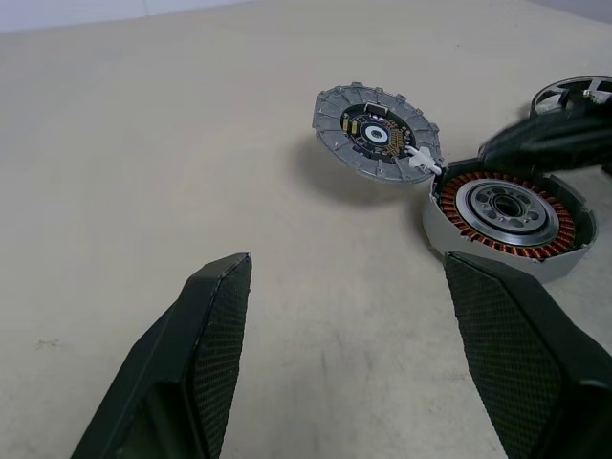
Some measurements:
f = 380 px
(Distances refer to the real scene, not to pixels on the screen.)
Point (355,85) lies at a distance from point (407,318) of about 16.5 cm.
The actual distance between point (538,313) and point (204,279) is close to 6.4 cm.
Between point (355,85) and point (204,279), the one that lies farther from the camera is point (355,85).
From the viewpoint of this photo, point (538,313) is 6.7 cm away.
